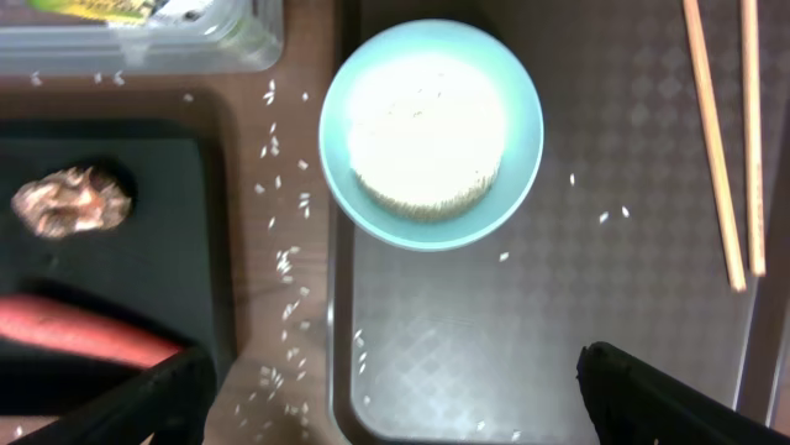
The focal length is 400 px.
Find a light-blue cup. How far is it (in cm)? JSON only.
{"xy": [448, 37], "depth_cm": 21.2}
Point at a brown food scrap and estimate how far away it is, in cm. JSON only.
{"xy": [72, 203], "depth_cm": 25.1}
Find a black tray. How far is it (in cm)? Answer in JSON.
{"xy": [475, 325], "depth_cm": 27.7}
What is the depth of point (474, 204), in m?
0.247
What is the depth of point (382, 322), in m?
0.279
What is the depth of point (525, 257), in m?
0.269
